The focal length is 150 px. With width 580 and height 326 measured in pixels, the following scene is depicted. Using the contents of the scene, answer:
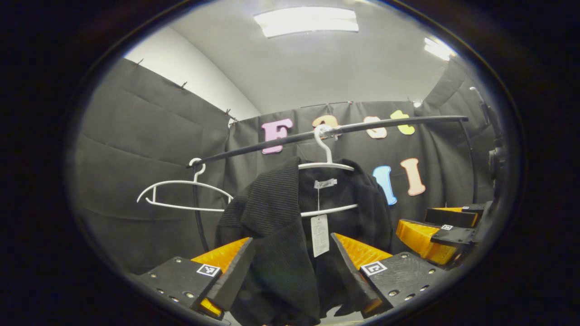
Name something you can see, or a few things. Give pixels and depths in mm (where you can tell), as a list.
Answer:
- white hanger [324,165]
- rail [329,133]: 298 mm

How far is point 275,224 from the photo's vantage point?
0.581 ft

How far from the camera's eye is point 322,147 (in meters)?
0.292

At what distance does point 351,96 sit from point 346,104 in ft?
4.994

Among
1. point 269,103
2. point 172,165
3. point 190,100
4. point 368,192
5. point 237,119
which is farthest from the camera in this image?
point 269,103

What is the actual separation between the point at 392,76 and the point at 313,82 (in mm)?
1417

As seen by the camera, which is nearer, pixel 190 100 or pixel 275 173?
pixel 275 173

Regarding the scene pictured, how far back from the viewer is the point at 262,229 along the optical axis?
0.582 ft

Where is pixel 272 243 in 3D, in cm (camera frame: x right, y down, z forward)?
(-2.3, 12.0, 16.6)

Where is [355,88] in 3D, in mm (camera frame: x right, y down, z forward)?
(1137, -1518, 2016)

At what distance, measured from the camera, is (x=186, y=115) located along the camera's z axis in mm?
869

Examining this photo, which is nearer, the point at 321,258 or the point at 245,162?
the point at 321,258

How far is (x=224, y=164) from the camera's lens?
1.169 m

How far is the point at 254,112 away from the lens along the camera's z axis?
8.765 ft

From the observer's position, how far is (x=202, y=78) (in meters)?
1.341

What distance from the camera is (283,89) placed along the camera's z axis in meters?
2.298

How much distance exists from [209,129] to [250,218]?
1.200 m

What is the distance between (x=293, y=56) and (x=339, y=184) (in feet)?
7.440
